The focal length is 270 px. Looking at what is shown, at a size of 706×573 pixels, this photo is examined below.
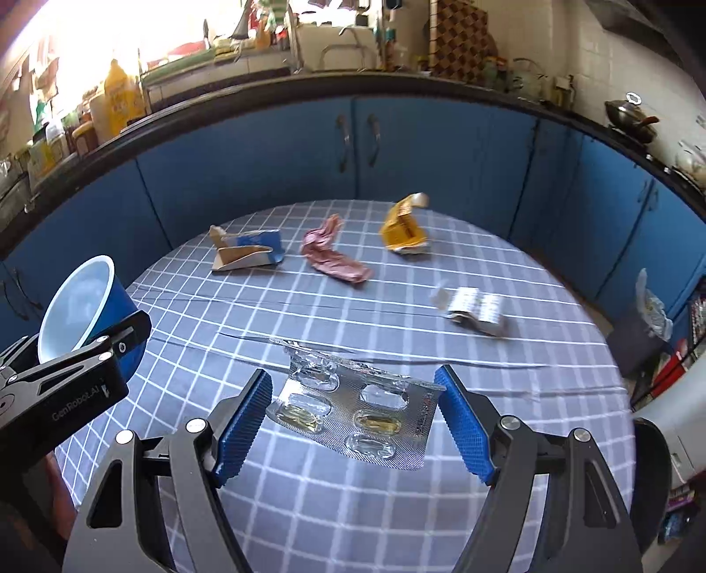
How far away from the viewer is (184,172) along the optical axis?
1.081 ft

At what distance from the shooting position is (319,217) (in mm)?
341

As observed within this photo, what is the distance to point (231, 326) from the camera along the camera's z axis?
226mm

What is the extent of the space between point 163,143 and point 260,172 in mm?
177

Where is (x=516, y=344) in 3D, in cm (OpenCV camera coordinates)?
(14.1, 3.8, 20.1)

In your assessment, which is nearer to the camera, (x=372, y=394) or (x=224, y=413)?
(x=224, y=413)

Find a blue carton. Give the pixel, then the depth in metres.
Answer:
(247,253), 0.266 metres

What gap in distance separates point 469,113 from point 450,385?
68.9 cm

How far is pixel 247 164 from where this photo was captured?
0.38 metres

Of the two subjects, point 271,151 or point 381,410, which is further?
point 271,151

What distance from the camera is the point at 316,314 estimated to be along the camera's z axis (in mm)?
233

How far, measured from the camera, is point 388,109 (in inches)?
16.74

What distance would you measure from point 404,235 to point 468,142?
1.661 feet

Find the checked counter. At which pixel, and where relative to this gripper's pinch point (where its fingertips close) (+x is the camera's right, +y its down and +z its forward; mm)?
(308,506), offset (-28, 90, 0)

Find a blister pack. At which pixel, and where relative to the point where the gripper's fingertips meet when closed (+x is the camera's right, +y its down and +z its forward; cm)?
(357, 418), offset (0.1, 1.3, -2.3)

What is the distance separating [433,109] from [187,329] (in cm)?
60.5

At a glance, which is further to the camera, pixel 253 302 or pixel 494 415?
pixel 253 302

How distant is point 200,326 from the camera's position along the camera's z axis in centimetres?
22.5

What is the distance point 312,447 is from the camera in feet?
0.52

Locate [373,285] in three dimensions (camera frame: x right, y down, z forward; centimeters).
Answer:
(2.0, -1.3, 25.4)
